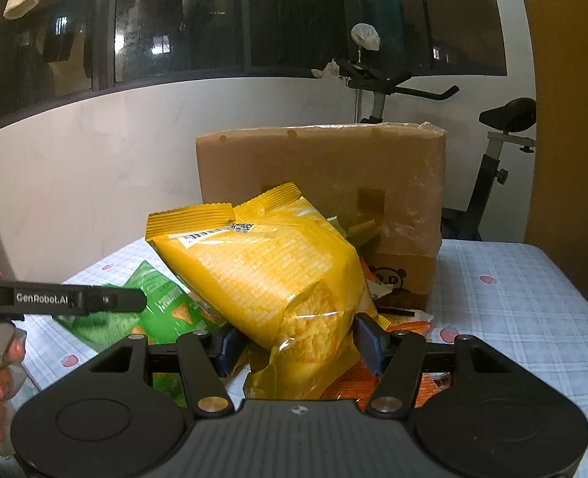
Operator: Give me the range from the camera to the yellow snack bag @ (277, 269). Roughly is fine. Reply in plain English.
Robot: The z-distance from the camera to the yellow snack bag @ (277, 269) is 12 cm.
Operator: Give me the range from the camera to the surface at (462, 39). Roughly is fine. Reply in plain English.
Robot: The z-distance from the camera to the surface at (462, 39) is 102 cm.
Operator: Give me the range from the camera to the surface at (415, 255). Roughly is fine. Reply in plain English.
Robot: The z-distance from the camera to the surface at (415, 255) is 30 cm.
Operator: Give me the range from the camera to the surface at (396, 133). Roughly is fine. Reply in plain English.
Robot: The z-distance from the camera to the surface at (396, 133) is 26 cm.
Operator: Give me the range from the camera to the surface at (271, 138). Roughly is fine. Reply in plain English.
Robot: The z-distance from the camera to the surface at (271, 138) is 30 cm.
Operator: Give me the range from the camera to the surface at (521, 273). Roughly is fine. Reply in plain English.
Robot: The z-distance from the camera to the surface at (521, 273) is 38 cm.
